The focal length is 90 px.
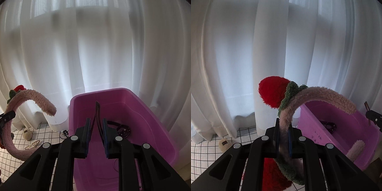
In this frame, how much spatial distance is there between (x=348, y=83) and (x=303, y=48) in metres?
0.329

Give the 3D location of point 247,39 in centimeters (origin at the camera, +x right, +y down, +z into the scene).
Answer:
(-12.1, -18.1, 22.8)

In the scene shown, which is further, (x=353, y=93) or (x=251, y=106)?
(x=353, y=93)

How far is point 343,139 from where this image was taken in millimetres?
379

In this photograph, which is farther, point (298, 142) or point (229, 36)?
point (229, 36)

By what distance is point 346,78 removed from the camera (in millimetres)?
407

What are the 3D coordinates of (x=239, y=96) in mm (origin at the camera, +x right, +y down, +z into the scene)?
(-186, 4, 322)

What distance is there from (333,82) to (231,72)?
0.463m

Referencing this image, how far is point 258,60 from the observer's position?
21.0 cm

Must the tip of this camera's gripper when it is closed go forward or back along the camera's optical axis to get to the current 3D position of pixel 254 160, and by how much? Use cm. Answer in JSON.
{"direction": "back", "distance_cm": 8.1}

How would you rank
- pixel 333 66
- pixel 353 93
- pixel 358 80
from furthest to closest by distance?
pixel 353 93, pixel 358 80, pixel 333 66

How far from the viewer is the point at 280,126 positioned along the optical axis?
0.335ft

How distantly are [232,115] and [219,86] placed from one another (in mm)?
165

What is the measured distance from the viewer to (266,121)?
1.043 ft

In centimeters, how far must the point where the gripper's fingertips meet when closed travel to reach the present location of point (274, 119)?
20.8

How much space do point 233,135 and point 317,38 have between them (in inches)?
21.65

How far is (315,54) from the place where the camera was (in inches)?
13.24

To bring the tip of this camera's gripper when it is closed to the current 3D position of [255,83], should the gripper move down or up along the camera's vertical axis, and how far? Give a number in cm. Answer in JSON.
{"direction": "up", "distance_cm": 7.4}

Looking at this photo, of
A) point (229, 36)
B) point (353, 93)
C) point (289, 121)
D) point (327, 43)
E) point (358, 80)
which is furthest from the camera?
point (353, 93)

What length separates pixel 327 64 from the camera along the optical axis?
1.254ft

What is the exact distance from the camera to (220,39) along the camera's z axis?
7.10 inches

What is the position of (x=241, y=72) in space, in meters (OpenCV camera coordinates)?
(-0.157, -0.080, 0.277)

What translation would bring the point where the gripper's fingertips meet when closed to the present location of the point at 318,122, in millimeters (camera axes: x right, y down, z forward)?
(101, 43, 121)

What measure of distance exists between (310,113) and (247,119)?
298mm

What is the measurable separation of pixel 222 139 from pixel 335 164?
16.51 inches

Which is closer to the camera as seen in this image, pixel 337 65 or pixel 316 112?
pixel 337 65

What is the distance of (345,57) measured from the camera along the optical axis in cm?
41.0
